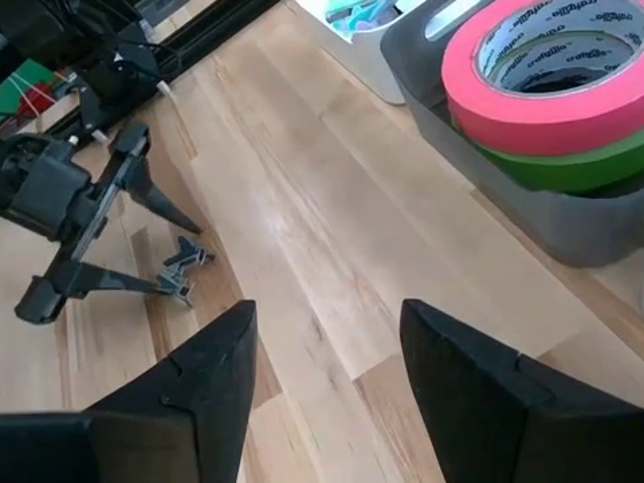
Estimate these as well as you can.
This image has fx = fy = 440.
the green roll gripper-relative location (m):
0.139 right / 0.010 up / 0.130 forward
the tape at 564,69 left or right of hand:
right
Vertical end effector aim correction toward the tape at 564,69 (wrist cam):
up
